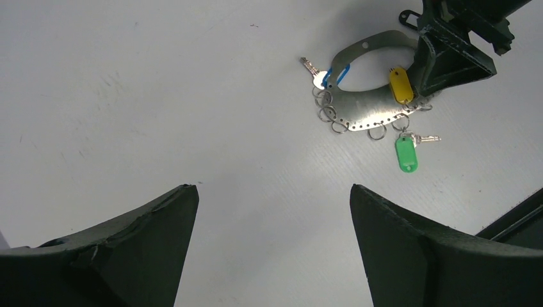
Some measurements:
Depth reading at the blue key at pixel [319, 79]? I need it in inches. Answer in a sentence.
Relative to the camera, the blue key at pixel [319, 79] sits at a depth of 14.9 in.
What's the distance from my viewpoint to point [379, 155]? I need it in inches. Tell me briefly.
The distance between the lens and point [379, 155] is 14.4 in.
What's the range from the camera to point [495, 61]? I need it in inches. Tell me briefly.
The camera is separated from point [495, 61] by 13.9 in.
